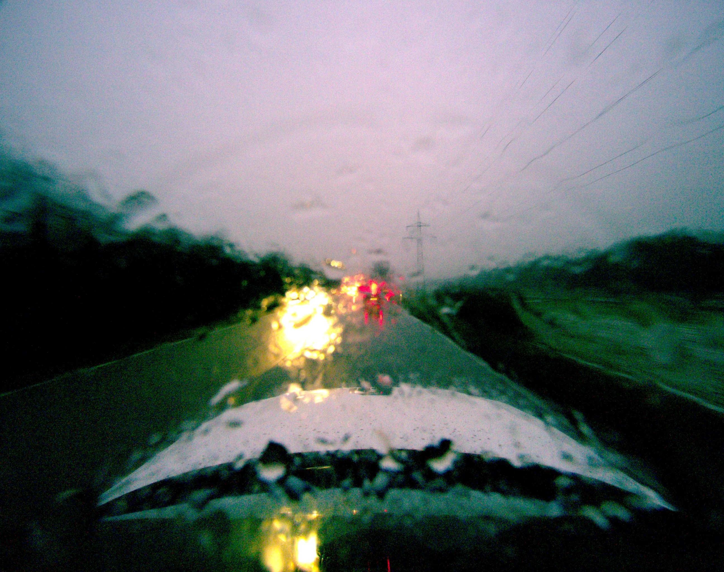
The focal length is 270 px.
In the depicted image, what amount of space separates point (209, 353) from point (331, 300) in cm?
1080

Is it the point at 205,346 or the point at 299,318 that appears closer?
the point at 205,346

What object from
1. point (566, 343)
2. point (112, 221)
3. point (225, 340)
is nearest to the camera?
point (225, 340)

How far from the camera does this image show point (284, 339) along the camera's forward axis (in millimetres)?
7982

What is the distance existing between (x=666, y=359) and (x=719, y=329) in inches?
622

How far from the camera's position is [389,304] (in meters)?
20.6

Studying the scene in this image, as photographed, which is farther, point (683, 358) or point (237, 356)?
point (683, 358)

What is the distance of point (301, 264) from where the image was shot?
49799 millimetres

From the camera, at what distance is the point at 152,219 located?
13863mm

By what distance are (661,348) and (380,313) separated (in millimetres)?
19368

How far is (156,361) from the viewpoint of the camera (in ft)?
18.9

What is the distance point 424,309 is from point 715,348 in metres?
20.3

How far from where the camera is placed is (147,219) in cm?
1396

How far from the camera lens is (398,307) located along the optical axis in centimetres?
2487

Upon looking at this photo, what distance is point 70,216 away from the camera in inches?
378

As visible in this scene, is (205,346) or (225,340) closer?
(205,346)

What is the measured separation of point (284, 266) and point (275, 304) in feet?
18.6

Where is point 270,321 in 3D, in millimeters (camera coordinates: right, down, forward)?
(-4216, 1612, 11854)

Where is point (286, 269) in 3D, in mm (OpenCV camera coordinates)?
(-10380, -1970, 35040)

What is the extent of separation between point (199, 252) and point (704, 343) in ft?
120

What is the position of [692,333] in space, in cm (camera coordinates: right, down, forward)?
(2781, 413, 2319)

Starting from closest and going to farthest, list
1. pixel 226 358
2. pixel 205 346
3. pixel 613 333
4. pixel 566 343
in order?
pixel 226 358, pixel 205 346, pixel 566 343, pixel 613 333

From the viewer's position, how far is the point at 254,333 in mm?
8909
